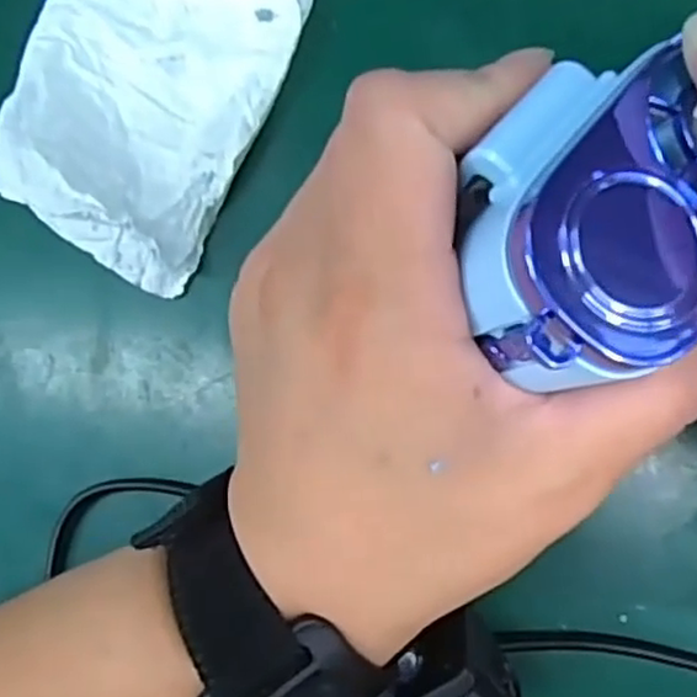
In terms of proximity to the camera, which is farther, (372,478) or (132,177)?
(132,177)

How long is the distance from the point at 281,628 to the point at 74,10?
0.205m

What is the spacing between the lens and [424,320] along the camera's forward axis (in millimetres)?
142

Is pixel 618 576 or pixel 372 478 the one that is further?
pixel 618 576

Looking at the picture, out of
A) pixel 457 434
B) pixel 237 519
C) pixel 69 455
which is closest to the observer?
pixel 457 434

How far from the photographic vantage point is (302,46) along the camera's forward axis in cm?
25.8

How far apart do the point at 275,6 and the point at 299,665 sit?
193mm

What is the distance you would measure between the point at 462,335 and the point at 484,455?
0.023 m

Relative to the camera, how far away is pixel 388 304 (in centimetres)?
14.1

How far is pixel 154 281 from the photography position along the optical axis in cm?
25.9

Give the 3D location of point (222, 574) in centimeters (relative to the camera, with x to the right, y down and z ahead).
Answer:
(-2.7, 4.8, 17.9)

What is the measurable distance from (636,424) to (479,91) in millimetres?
69

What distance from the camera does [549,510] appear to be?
159mm

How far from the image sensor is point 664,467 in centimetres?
24.5

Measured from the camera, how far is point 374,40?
25.8 cm

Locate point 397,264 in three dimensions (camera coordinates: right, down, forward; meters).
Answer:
(0.008, -0.015, 0.140)

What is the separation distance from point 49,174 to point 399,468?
15.2cm

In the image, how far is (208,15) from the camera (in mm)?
260

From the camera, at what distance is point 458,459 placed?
0.492 ft

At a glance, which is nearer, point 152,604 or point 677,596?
point 152,604

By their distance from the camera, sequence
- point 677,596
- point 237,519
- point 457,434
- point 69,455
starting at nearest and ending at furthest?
1. point 457,434
2. point 237,519
3. point 677,596
4. point 69,455

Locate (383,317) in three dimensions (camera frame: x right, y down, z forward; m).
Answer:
(0.006, -0.005, 0.141)
